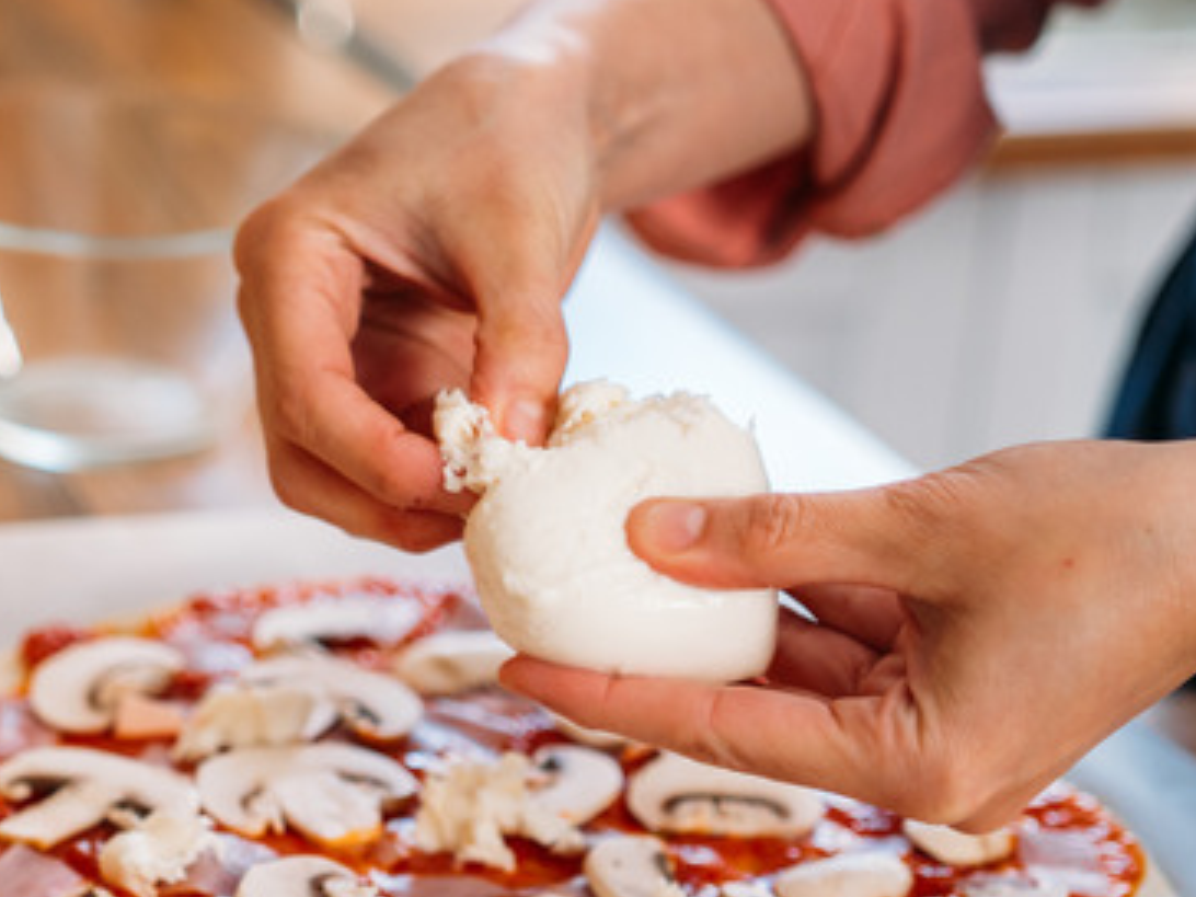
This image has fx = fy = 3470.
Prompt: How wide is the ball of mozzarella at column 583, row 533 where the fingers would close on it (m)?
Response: 0.085

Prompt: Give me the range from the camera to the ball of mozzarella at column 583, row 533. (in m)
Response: 0.702

